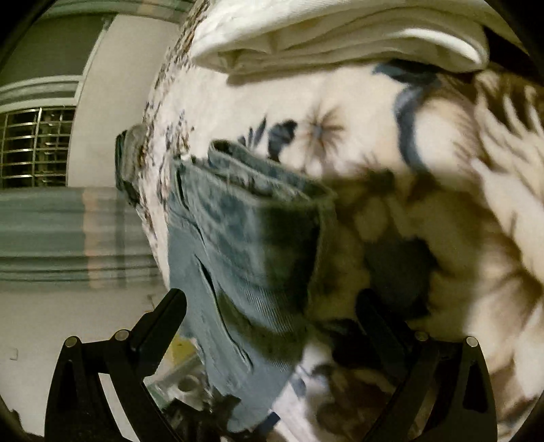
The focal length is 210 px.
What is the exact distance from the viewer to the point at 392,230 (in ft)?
0.297

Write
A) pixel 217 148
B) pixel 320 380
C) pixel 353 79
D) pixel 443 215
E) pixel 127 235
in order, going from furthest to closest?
pixel 127 235 > pixel 217 148 > pixel 320 380 > pixel 353 79 > pixel 443 215

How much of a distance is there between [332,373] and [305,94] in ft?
0.647

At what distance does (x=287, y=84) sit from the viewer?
0.459 feet

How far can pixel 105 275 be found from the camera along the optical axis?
1279 mm

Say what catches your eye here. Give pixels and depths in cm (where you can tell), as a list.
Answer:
- barred window [34, 146]
- folded white garment [340, 37]
- bedspread [442, 190]: 6.9 cm
- striped curtain [68, 231]
- pants [244, 238]

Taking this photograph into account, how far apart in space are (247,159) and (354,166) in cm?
8.6

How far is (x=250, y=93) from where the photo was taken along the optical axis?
0.181 metres

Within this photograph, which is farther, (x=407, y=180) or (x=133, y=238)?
(x=133, y=238)

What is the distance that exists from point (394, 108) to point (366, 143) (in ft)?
0.088

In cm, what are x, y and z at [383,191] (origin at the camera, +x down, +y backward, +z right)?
(-2.0, -9.3, 5.7)

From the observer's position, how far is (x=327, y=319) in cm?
12.0

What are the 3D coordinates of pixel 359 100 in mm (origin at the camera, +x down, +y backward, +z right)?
(-77, -97, 53)

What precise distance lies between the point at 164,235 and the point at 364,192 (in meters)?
0.494

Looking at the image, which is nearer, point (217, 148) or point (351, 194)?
point (351, 194)

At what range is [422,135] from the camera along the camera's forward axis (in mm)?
73

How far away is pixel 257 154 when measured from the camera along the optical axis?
0.167 meters

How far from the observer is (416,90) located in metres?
0.070
